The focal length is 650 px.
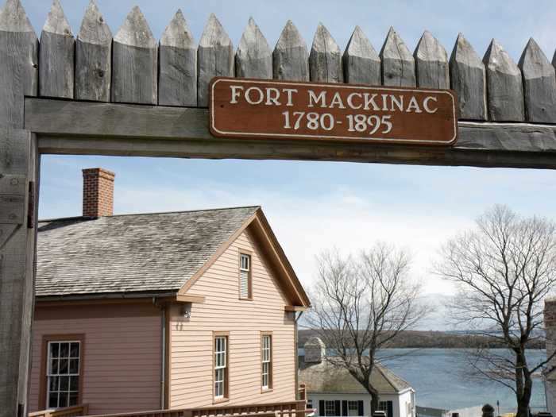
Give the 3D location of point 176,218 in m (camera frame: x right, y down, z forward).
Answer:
(-3.12, 0.32, 19.86)

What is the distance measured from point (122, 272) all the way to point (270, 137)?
1349 cm

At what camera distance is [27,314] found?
10.5ft

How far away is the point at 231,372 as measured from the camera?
1775 cm

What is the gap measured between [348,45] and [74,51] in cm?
151

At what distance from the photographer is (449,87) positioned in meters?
3.73

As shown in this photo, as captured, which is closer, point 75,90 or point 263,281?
point 75,90

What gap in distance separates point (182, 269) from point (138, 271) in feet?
3.83

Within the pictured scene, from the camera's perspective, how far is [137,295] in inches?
590

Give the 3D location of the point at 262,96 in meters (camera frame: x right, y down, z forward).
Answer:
(-0.08, -0.61, 3.53)

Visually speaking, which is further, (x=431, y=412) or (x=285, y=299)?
(x=431, y=412)

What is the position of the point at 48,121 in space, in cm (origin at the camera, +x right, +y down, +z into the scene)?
(-119, -45, 335)

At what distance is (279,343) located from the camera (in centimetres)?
2106

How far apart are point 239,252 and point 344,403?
29.2 meters

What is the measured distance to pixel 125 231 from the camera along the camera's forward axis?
19203 mm

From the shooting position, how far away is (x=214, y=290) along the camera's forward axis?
17.5m

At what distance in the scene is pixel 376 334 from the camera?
40.8 meters

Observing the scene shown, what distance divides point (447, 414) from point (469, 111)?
4681 centimetres

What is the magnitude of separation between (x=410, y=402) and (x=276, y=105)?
154 ft

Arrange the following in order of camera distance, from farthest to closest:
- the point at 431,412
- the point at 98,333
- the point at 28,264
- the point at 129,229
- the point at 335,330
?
the point at 431,412, the point at 335,330, the point at 129,229, the point at 98,333, the point at 28,264

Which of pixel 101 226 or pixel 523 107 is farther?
pixel 101 226

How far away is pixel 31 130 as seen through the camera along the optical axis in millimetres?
3324

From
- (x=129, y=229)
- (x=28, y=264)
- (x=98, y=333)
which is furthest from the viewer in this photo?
(x=129, y=229)
